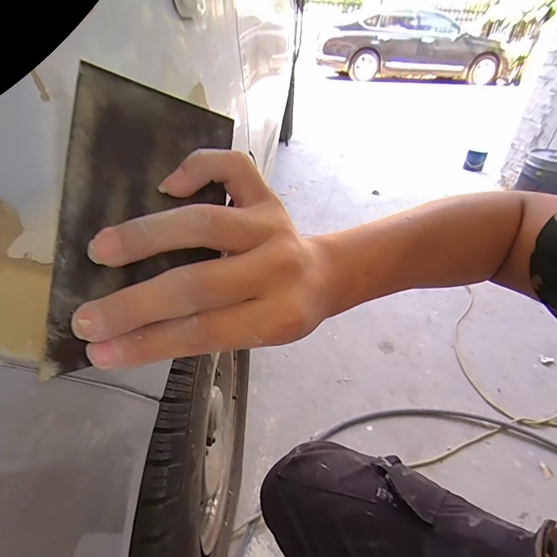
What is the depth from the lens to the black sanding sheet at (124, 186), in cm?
17.3
